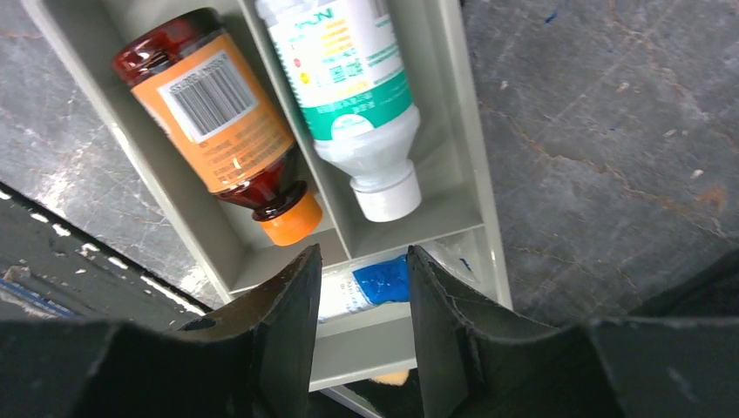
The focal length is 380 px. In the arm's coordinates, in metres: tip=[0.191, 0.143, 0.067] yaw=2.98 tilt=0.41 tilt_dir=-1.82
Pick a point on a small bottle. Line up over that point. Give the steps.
Small bottle: pixel (183, 69)
Where the gripper would land: (362, 218)
Offset right in the picture ≈ -0.062 m
Offset up in the picture ≈ 0.068 m
Picture right, in the arm's axes = (cos(yaw), sin(yaw)) = (cos(2.98), sin(2.98)) = (-0.987, 0.161)
Picture up, in the arm's axes = (-sin(yaw), cos(yaw)) = (-0.161, -0.987)
Move = offset right · picture right + offset up · picture up = -0.062 · (-0.987, 0.161) + 0.068 · (-0.161, -0.987) = (0.050, -0.077) m
Target = tip + move = (0.191, 0.143) + (0.050, -0.077) = (0.241, 0.066) m
Length of the move = √(0.050² + (-0.077)²) = 0.092 m
Lined up before the move (within 0.02 m)? 0.092 ≥ 0.02, so no
